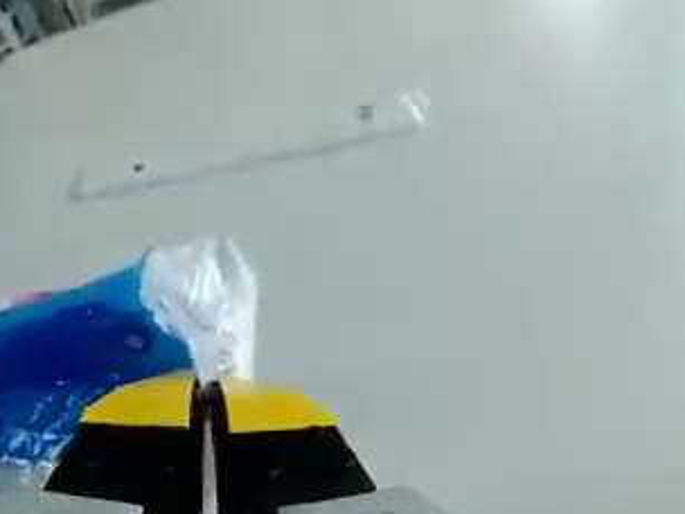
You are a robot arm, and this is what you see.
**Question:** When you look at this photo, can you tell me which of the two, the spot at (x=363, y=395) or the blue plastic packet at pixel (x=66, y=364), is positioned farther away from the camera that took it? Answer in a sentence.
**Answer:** Of the pair the spot at (x=363, y=395) and the blue plastic packet at pixel (x=66, y=364), the one farther out is the spot at (x=363, y=395).

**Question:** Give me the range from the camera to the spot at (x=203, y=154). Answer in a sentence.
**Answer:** From the lens, the spot at (x=203, y=154) is about 37.5 centimeters away.

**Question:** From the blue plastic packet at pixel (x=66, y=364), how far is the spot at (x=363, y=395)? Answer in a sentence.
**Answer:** The Euclidean distance from the blue plastic packet at pixel (x=66, y=364) to the spot at (x=363, y=395) measures 13.3 centimeters.

